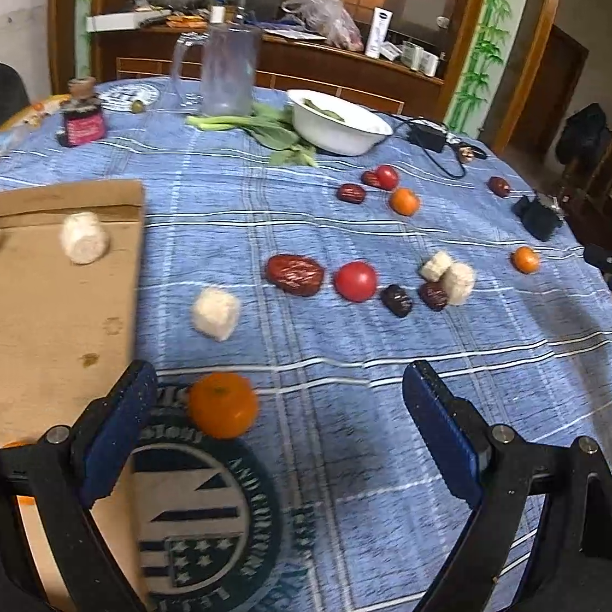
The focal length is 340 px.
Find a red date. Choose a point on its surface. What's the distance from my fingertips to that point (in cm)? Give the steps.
Where the fingertips would meet: at (279, 357), depth ≈ 13.1 cm
Red date: at (294, 275), depth ≈ 23.6 cm
Ahead = object depth − fingertip depth = 23.6 − 13.1 = 10.5 cm
Right of the fingertips ≈ 1.0 cm
Down from the fingertips ≈ -3.1 cm
Distance = √(ahead² + right² + down²) = √(10.5² + 1.0² + (-3.1)²) = 11.0 cm
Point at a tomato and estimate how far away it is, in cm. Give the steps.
Pixel: (356, 282)
Edges: (335, 290), (377, 274)
Apparent size = √((377 − 335)² + (290 − 274)²) = 45 px
Real size ≈ 3.3 cm
Distance = focal length × real size / apparent size = 340 × 3.3 / 45 = 24.9 cm
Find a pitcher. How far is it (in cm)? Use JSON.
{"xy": [228, 71], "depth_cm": 39.1}
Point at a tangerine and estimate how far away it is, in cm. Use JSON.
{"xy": [222, 405], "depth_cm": 15.1}
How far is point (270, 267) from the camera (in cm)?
24.0
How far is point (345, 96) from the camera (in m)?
0.89
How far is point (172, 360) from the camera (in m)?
0.19
